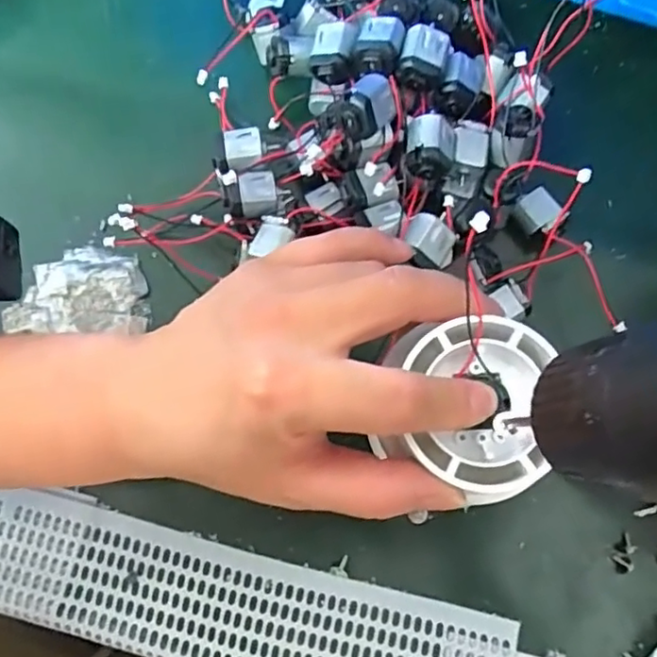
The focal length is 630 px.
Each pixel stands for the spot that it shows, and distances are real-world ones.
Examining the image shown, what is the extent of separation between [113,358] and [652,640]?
23.7cm

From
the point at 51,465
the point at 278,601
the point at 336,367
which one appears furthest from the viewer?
the point at 278,601

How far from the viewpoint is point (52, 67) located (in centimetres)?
33.0

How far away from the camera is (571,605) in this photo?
0.257 metres

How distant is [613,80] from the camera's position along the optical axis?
30.5cm

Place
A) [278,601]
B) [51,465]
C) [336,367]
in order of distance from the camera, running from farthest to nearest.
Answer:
[278,601] > [51,465] > [336,367]

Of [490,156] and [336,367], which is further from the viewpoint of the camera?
[490,156]

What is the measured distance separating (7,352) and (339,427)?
12.8 cm

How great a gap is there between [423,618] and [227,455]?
125 mm

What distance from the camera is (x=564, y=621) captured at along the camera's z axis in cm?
25.4

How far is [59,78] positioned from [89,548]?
0.783 ft

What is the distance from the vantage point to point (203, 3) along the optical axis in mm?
317

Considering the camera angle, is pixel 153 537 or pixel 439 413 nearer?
pixel 439 413

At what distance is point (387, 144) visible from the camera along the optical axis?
26.5cm

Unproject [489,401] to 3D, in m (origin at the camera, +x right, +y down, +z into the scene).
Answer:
(0.049, 0.022, 0.192)

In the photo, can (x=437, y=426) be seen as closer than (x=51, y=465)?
Yes

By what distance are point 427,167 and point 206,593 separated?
198 millimetres

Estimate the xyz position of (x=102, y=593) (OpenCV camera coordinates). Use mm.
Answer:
(-94, 111, 261)

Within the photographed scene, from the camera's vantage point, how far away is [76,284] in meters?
0.291

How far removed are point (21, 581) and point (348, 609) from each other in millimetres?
137

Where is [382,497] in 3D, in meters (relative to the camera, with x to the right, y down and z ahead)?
(0.017, 0.052, 0.191)

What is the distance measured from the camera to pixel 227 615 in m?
0.258

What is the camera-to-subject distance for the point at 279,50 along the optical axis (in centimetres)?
28.2
